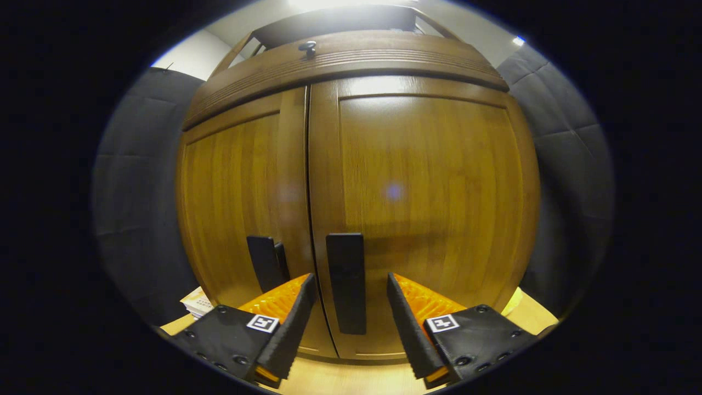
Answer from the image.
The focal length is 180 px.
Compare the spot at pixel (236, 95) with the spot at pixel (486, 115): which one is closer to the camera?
The spot at pixel (486, 115).

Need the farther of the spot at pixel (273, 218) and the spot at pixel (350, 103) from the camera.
The spot at pixel (273, 218).

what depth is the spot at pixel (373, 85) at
About 14.9 cm.

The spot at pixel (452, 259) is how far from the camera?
About 15.2 cm.

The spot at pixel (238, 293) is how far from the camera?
About 19.9 cm.

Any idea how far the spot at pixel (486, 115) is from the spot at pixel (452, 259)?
About 18.6 cm.

